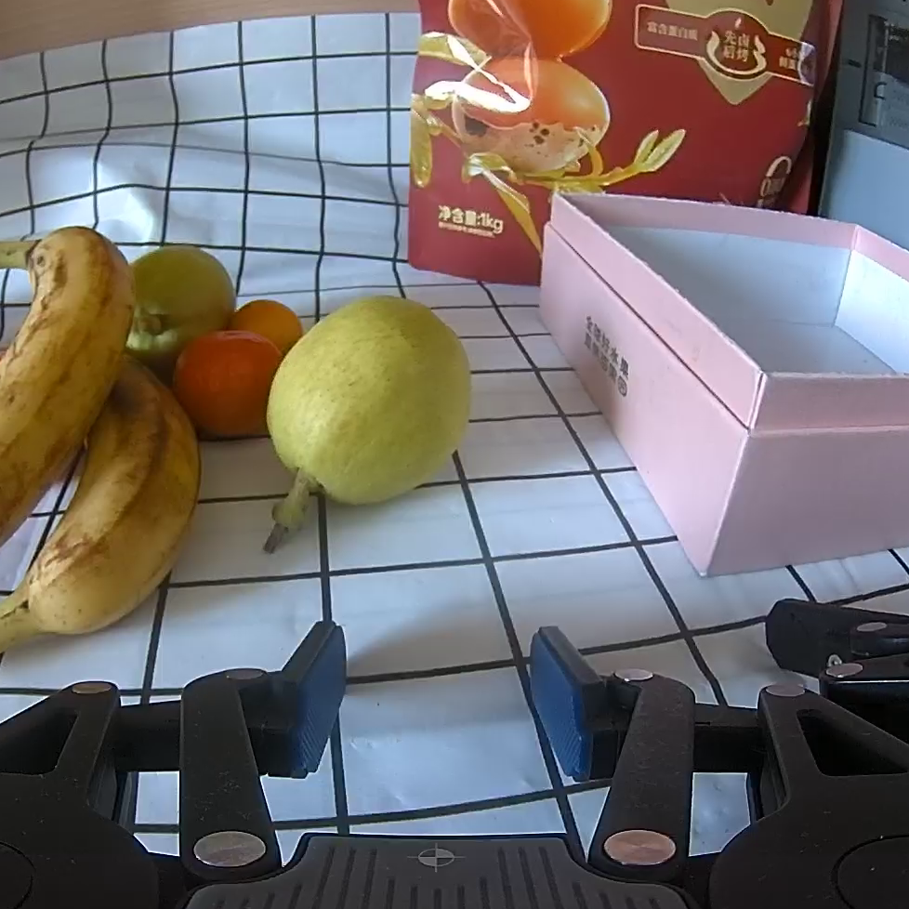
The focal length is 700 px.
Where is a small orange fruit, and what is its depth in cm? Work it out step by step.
Position in the image: (222, 378)
Opposite edges: (212, 436), (235, 331)
Span in pixels = sqrt((235 - 212)^2 + (436 - 331)^2) = 107 px
Actual span ≈ 3.9 cm
Depth = focal length * actual span / span in pixels = 700 * 3.9 / 107 = 25.5 cm
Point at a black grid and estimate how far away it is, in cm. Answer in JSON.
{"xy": [257, 139], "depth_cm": 41.1}
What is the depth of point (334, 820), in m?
0.136
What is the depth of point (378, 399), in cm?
19.7
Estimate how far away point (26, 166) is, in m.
0.346
